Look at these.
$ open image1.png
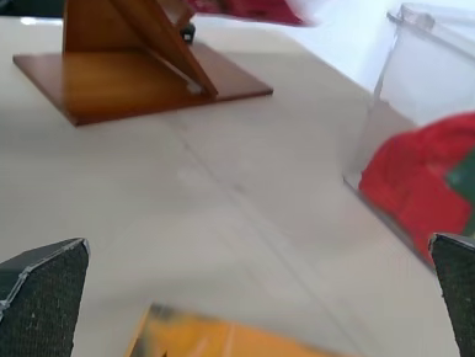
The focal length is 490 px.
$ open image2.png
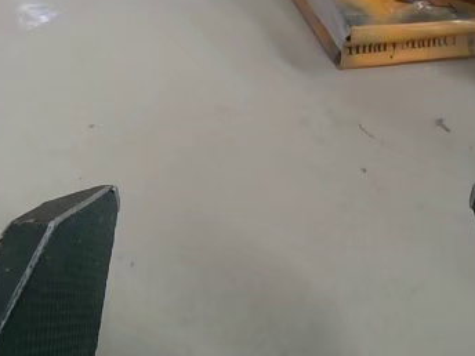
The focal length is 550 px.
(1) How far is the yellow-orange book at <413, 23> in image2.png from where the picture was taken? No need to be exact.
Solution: Approximately 25 cm
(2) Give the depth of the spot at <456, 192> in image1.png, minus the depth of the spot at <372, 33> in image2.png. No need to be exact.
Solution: 17 cm
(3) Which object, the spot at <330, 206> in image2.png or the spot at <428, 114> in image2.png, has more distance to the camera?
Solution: The spot at <428, 114> in image2.png
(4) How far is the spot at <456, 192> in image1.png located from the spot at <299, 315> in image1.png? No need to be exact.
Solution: Approximately 18 cm
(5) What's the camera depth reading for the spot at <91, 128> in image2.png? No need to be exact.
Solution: Approximately 20 cm
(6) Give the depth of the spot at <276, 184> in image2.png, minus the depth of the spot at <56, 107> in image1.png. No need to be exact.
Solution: -33 cm
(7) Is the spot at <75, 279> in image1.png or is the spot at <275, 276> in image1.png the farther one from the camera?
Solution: The spot at <275, 276> in image1.png
